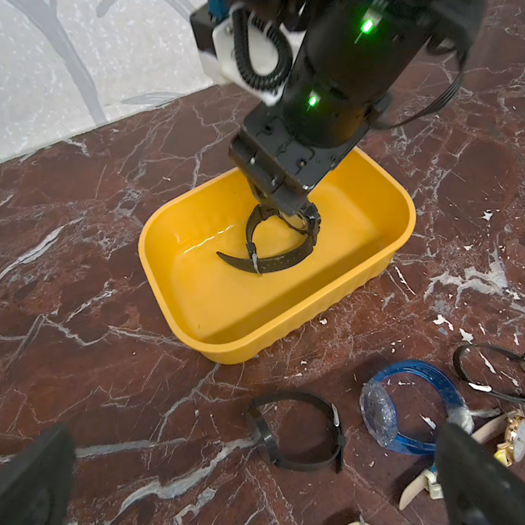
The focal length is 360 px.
Question: Does the yellow storage box at [178, 321] appear somewhere other than left of the photo's centre?
Answer: No.

Question: In a list sorted by increasing x-coordinate, would an object exactly at the image centre come before or after the yellow storage box at [178, 321]?
Answer: After.

